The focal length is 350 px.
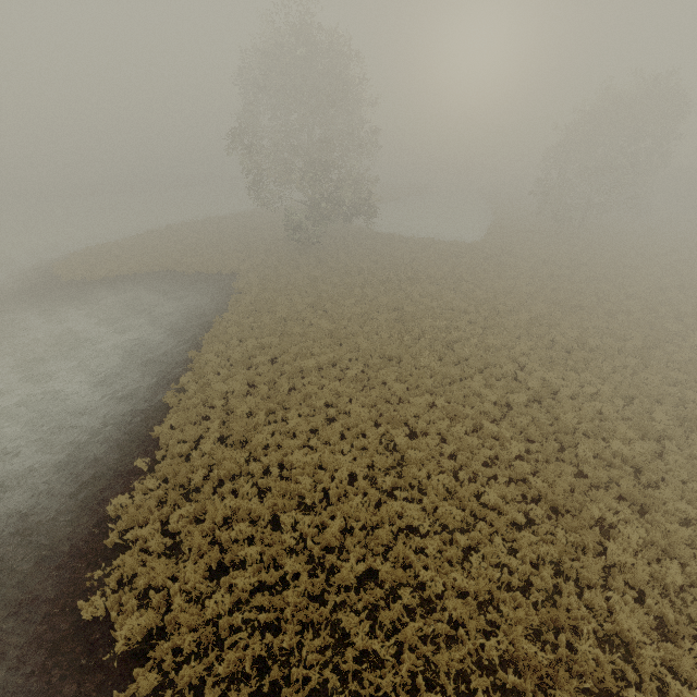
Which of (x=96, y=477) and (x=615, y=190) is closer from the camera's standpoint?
(x=96, y=477)

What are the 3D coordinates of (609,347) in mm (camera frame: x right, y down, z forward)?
(14302, -30, 19109)

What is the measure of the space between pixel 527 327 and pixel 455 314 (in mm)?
4142

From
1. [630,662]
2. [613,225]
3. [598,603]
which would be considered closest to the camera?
[630,662]

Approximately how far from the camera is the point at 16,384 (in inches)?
666

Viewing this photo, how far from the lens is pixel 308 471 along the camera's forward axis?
39.1ft

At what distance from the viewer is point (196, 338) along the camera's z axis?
2038 centimetres

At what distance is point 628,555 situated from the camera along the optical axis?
9117mm

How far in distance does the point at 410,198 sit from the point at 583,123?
31.7 m

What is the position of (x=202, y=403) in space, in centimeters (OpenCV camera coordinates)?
(-644, 242, 1533)

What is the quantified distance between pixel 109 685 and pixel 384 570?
6.50m

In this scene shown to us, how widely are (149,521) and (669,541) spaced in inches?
593

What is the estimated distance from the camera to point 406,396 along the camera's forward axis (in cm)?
1525

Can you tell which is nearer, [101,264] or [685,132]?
[101,264]

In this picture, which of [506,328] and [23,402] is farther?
[506,328]

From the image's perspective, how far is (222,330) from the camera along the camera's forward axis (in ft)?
66.8

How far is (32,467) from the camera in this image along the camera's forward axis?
1260 centimetres

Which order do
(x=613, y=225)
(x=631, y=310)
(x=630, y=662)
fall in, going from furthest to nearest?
1. (x=613, y=225)
2. (x=631, y=310)
3. (x=630, y=662)
